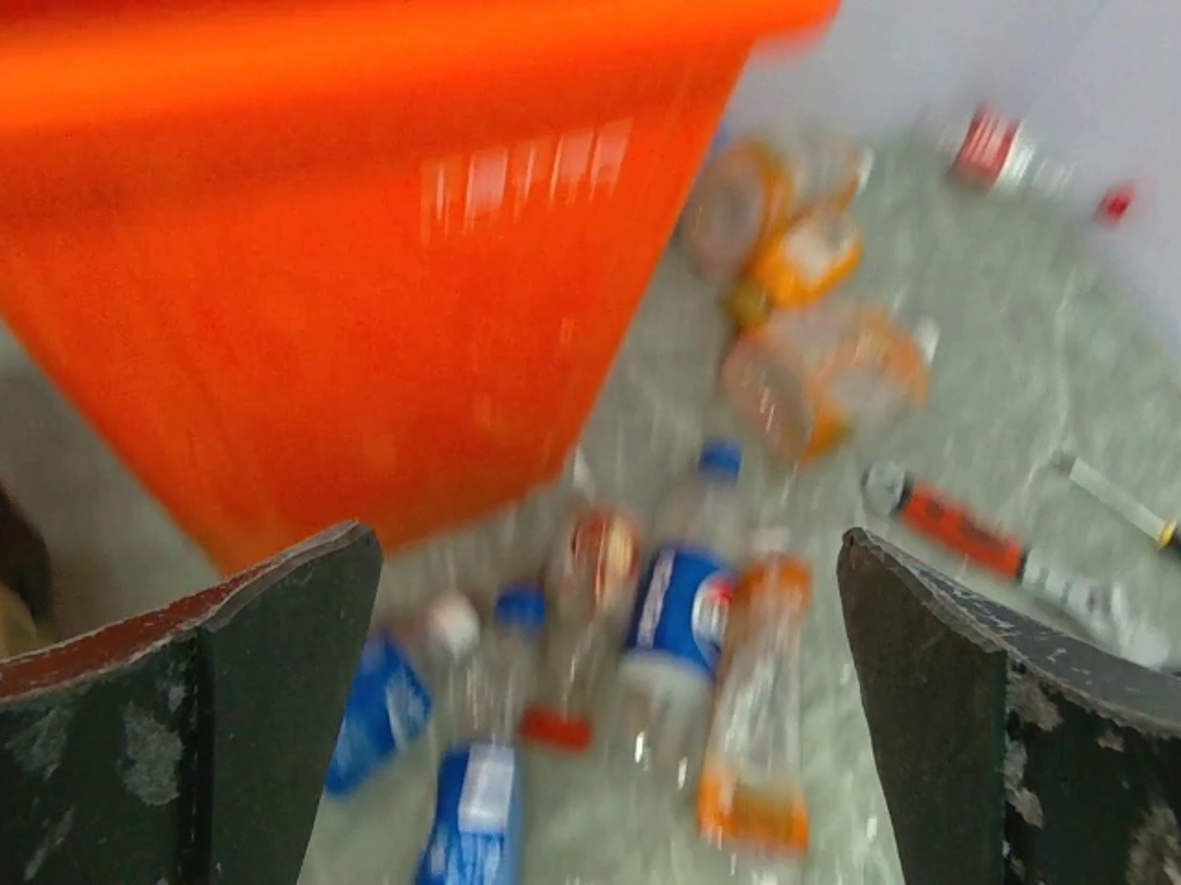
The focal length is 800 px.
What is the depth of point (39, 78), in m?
0.15
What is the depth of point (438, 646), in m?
0.45
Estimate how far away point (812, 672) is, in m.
0.53
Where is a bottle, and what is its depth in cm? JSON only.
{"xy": [408, 655], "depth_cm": 43.0}
